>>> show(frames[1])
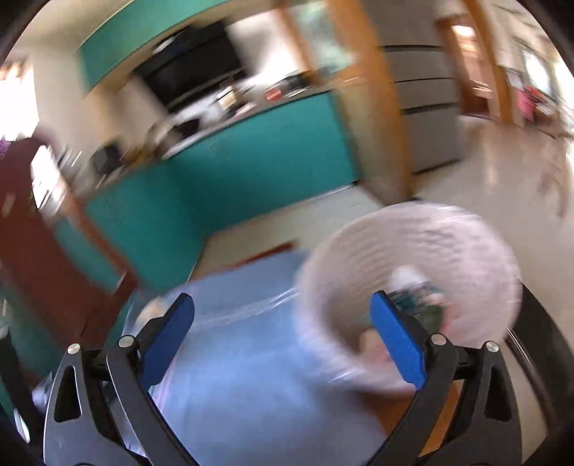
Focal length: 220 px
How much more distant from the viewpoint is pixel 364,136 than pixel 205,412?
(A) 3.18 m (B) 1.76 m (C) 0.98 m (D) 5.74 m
C
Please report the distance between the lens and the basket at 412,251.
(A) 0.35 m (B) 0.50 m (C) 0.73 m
A
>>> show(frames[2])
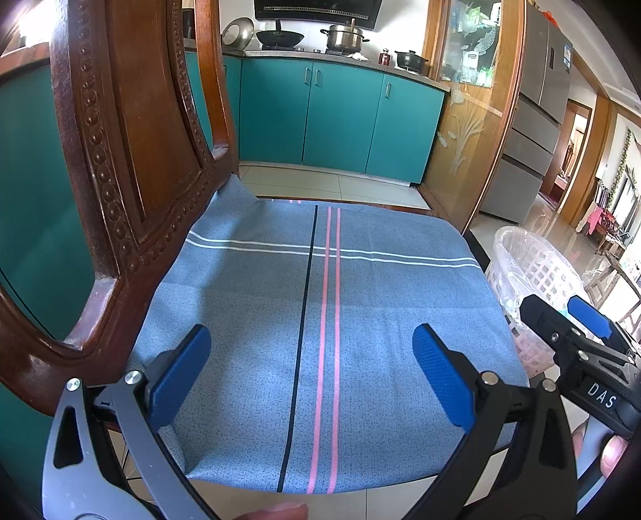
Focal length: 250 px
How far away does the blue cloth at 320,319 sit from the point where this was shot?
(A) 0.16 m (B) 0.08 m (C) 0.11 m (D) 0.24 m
D
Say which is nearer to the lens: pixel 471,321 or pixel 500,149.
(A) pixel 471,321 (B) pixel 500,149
A
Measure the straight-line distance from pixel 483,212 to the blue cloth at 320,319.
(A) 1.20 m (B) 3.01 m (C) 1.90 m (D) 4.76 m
C
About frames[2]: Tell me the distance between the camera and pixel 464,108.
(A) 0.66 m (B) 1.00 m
B
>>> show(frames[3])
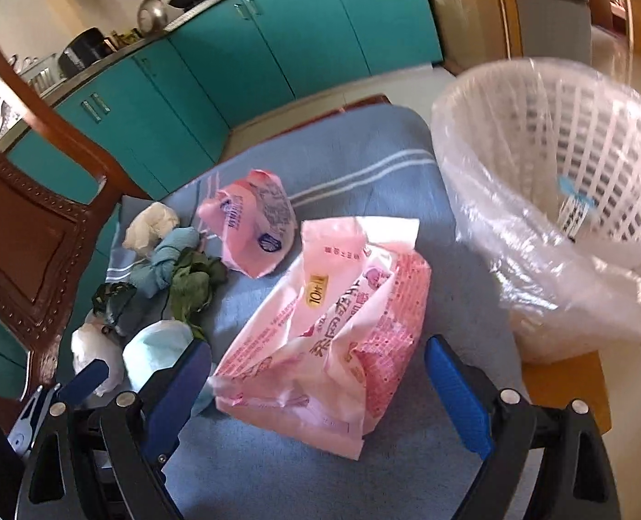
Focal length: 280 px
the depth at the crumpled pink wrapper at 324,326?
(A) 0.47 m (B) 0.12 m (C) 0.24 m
B
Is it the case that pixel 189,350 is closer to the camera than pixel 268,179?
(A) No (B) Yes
B
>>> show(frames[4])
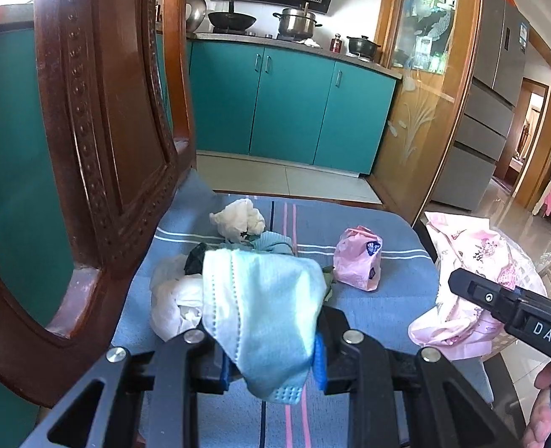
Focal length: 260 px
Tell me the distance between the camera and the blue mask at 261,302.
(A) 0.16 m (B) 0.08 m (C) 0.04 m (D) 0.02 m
B
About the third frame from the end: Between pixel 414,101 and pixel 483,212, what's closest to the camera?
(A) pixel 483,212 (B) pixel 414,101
B
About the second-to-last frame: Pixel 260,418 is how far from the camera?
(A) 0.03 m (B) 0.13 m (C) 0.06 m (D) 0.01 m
B
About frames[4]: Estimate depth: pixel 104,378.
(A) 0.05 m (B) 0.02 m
A
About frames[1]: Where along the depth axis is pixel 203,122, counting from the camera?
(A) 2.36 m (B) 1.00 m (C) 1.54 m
C
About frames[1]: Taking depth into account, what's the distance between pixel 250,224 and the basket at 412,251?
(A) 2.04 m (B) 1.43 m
B
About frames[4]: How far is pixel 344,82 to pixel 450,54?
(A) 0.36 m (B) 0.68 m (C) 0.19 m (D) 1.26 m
B
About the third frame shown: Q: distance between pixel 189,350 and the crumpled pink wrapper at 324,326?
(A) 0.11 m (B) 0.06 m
B
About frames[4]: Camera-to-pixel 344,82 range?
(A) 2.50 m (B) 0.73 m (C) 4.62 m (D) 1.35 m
D
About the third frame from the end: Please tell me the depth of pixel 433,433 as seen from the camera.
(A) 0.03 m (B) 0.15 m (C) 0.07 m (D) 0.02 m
B
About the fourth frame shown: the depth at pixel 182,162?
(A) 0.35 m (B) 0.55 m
A
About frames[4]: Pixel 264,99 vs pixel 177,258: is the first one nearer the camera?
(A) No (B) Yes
A
